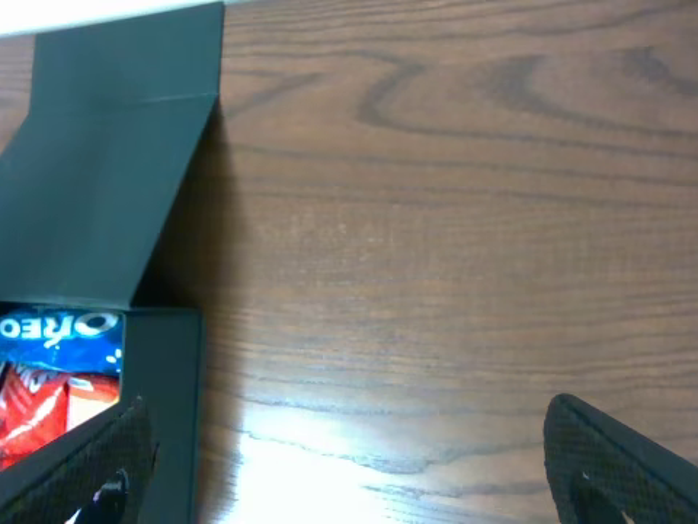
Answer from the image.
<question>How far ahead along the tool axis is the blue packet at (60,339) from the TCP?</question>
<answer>19.2 cm</answer>
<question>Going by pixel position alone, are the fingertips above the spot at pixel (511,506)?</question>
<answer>Yes</answer>
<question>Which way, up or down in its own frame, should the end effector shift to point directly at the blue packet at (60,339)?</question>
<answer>Down</answer>
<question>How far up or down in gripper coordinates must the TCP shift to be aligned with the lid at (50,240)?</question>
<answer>Down: 5.5 cm</answer>
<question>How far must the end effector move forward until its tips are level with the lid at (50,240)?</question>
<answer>23.4 cm</answer>
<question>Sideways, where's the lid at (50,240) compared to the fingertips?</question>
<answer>Left: 20.8 cm</answer>
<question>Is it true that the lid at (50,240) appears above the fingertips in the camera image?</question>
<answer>Yes</answer>
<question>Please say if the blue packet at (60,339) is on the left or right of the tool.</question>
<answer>Left</answer>
